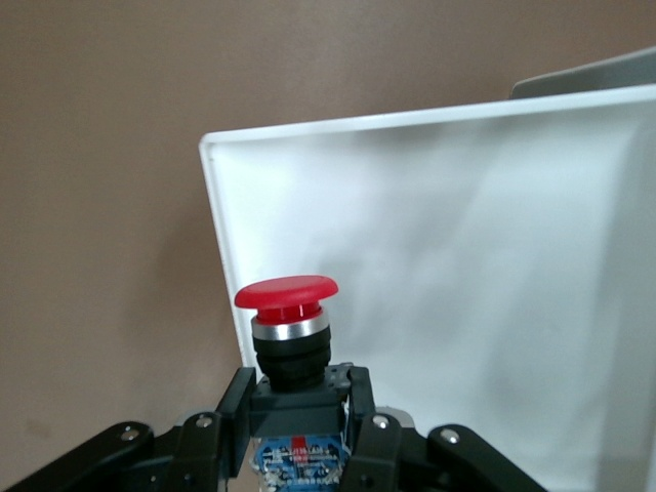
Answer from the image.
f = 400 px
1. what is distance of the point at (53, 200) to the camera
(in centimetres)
About 38 cm
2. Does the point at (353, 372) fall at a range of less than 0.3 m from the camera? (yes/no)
Yes
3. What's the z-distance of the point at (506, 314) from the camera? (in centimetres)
About 24 cm
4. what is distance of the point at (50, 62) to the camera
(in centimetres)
About 34 cm
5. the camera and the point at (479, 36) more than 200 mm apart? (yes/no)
Yes
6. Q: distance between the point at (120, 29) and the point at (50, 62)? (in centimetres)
About 7 cm
